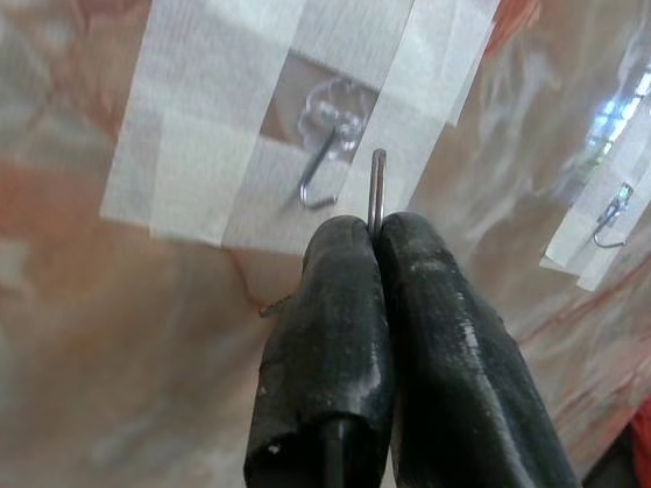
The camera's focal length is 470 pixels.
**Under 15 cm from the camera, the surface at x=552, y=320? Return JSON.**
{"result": false}

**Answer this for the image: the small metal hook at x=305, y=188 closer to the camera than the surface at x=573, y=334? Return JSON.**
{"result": true}

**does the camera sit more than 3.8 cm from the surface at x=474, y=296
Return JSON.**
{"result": true}

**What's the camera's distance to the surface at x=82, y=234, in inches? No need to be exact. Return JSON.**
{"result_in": 5}

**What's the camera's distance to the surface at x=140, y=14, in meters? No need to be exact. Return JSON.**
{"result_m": 0.10}

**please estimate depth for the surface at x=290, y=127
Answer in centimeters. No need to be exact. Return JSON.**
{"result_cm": 13}

